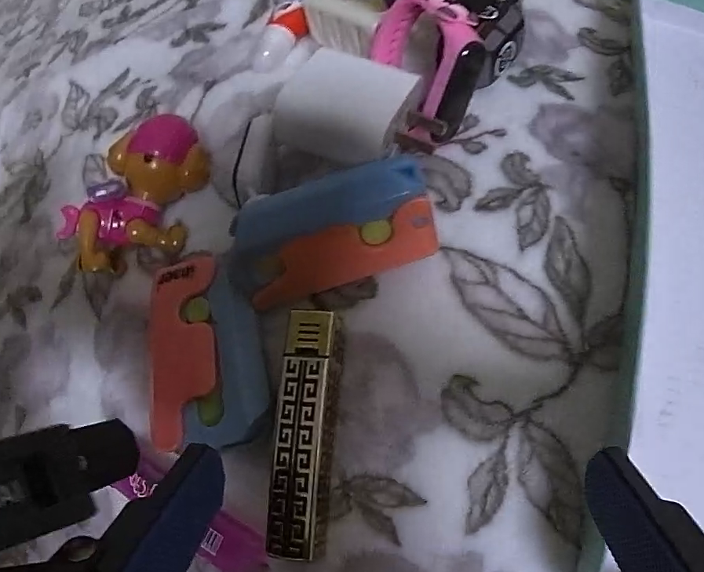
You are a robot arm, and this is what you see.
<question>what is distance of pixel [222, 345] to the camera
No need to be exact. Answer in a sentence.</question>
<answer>From the viewpoint of this photo, pixel [222, 345] is 0.16 m away.</answer>
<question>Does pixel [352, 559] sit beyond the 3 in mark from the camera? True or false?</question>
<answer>true</answer>
